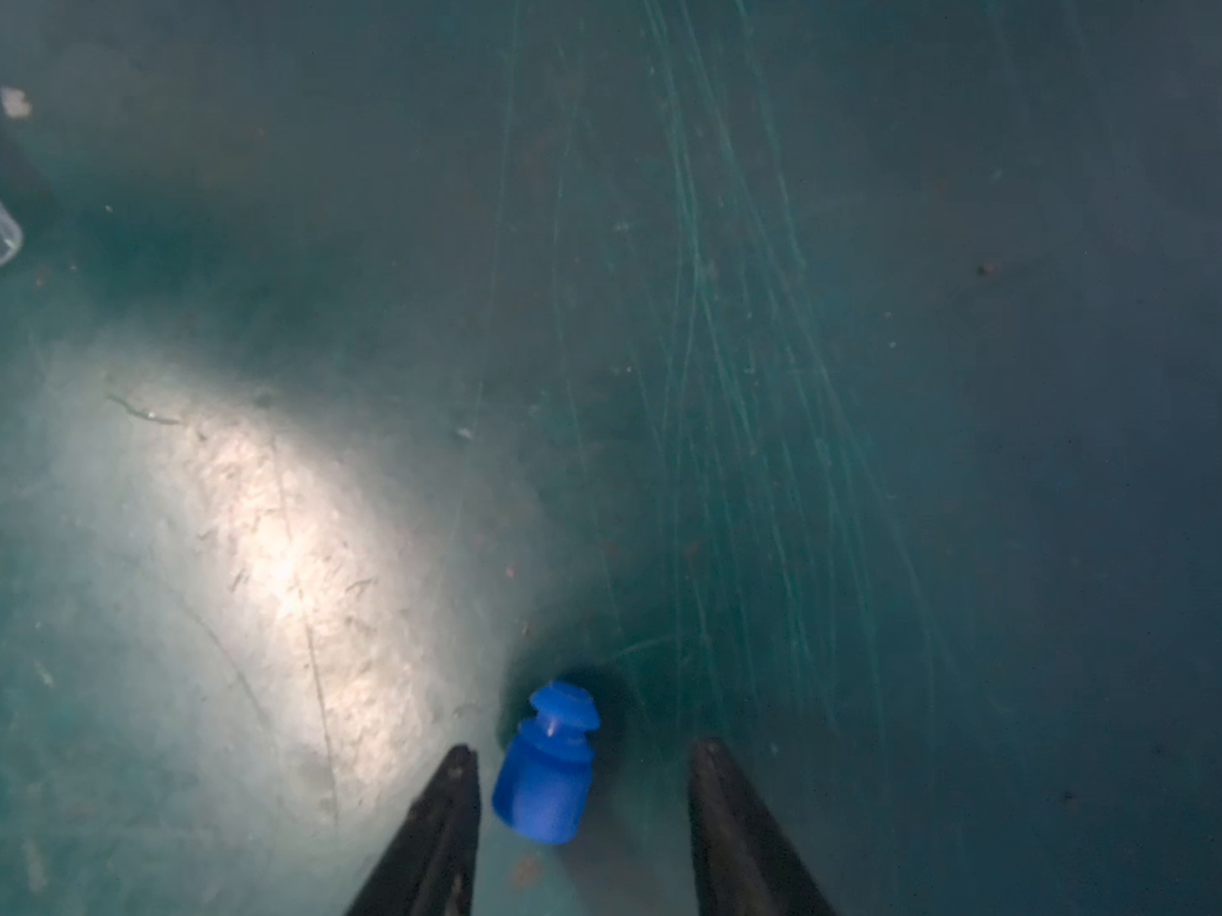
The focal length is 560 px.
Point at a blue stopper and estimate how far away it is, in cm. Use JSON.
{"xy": [540, 792], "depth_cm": 9.5}
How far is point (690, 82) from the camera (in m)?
0.103
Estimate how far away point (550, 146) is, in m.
0.105
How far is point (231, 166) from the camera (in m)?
0.107
